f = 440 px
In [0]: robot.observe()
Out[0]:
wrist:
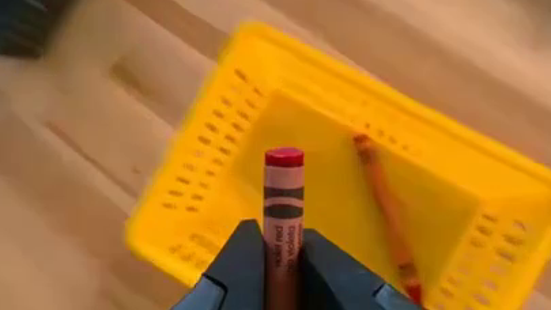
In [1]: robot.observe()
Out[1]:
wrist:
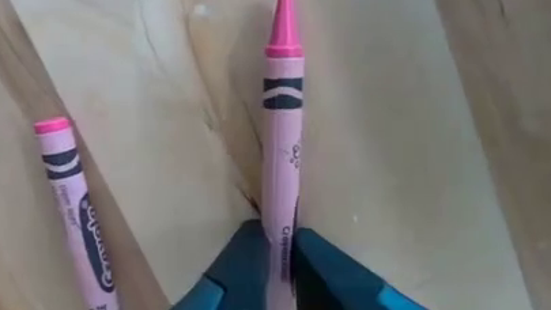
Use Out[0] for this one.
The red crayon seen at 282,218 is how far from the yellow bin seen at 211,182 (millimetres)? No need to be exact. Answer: 149 mm
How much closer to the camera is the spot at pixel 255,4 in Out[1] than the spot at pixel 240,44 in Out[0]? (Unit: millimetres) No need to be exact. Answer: 105 mm
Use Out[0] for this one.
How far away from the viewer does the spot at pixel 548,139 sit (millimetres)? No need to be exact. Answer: 232 mm
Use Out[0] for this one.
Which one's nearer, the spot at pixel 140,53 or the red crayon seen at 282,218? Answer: The red crayon seen at 282,218
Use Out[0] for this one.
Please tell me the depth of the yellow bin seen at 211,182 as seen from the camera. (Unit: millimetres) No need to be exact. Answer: 234 mm
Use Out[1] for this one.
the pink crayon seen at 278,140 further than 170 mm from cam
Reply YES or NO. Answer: NO
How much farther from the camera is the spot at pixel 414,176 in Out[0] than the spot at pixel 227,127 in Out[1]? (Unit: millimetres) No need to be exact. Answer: 137 mm
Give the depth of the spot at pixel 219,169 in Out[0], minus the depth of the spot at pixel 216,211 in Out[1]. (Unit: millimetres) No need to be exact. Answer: 133 mm
